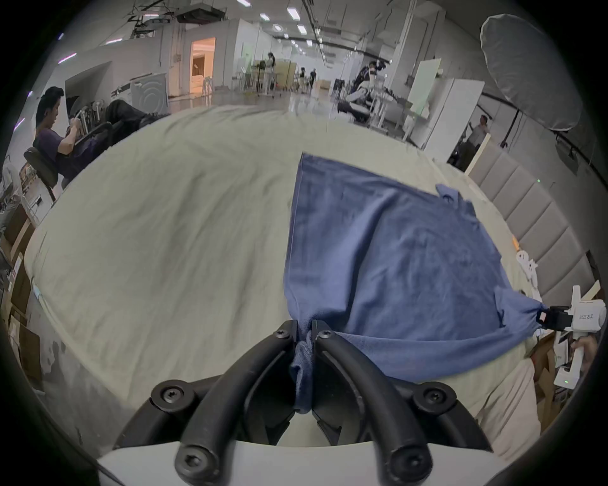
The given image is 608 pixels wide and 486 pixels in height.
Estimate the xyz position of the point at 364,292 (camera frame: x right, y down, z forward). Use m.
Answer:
(0.073, 0.059, 0.205)

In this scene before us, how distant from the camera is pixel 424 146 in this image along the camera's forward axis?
269.6cm

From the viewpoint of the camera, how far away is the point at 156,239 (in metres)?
0.201

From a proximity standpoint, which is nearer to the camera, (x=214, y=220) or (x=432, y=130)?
(x=214, y=220)

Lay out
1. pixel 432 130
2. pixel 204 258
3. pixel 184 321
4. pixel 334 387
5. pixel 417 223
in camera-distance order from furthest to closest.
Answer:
1. pixel 432 130
2. pixel 417 223
3. pixel 204 258
4. pixel 184 321
5. pixel 334 387

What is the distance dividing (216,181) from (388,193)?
1.157ft

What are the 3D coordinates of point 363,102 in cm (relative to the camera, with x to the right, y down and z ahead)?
(131.1, -313.4, 303.9)

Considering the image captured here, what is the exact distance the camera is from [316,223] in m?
0.265

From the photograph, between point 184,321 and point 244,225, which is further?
point 244,225

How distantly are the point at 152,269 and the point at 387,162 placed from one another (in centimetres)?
66.4

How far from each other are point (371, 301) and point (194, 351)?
0.665ft

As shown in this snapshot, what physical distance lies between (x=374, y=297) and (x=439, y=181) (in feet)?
2.172

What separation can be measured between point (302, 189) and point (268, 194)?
62 mm

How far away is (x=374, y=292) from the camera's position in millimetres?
207

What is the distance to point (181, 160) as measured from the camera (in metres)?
0.334

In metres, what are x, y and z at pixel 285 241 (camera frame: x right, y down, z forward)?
(-0.025, -0.003, 0.241)

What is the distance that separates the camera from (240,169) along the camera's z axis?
0.334m

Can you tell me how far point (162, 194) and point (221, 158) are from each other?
0.159 metres

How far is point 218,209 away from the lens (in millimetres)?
257

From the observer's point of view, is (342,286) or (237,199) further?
(237,199)

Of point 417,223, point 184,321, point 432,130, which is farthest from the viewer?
point 432,130

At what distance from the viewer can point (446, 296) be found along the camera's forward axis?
223 mm

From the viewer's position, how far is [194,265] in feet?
0.633
